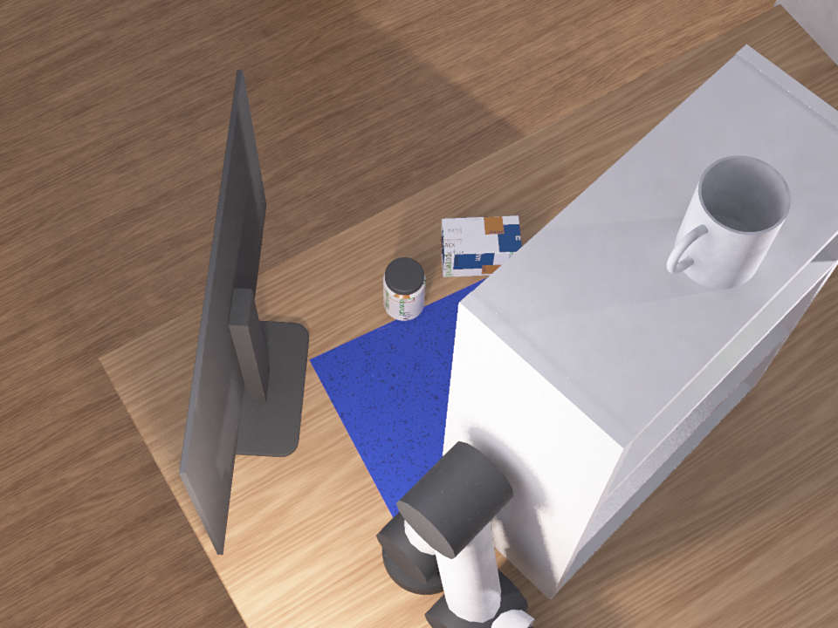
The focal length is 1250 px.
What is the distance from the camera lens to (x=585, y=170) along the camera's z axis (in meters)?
2.101

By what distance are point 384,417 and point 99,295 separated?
1.355 meters

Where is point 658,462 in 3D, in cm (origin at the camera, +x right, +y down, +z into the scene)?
(31.4, 19.5, 164.3)

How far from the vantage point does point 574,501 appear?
142.3 centimetres

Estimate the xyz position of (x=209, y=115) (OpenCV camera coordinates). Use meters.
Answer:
(-0.546, -0.517, 3.265)

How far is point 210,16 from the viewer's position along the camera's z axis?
3.408 metres

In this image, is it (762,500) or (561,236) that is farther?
(762,500)

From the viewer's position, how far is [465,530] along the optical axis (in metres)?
1.457

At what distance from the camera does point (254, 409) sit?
1892mm

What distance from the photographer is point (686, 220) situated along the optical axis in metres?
1.262

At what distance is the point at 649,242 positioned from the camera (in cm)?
131.9

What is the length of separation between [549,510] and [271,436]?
1.720 feet

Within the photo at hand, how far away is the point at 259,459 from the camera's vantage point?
1868mm

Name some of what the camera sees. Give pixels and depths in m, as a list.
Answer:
- jar [404,289]: 1.883 m
- mug [738,207]: 1.307 m

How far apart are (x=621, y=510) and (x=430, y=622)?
13.14 inches

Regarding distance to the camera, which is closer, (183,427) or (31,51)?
(183,427)

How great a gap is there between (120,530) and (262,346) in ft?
3.741

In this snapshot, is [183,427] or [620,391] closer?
[620,391]
